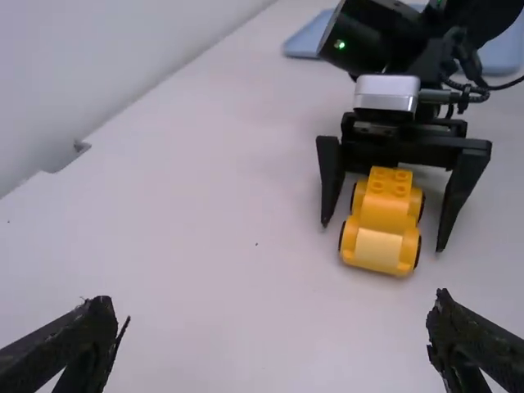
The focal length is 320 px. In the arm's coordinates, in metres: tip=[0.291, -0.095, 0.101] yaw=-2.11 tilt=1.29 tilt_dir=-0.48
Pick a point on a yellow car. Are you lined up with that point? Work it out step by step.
Yellow car: at (381, 222)
Spot straight below the gripper: below the picture
Error right in the picture ~ 0.066 m
Error up in the picture ~ 0.116 m
Picture right, in the arm's axes = (cos(yaw), sin(yaw)) = (cos(-2.11), sin(-2.11)) = (-0.513, -0.858)
Picture up, in the arm's axes = (-sin(yaw), cos(yaw)) = (0.858, -0.513)
Move = error right * picture right + error up * picture up = 0.066 * (-0.513, -0.858) + 0.116 * (0.858, -0.513) = (0.066, -0.116) m
Goal = tip + move = (0.291, -0.095) + (0.066, -0.116) = (0.357, -0.211) m
Length of the move = sqrt(0.066**2 + (-0.116)**2) = 0.133 m
Lined up (within 0.02 m)? 0.133 >= 0.02, so no
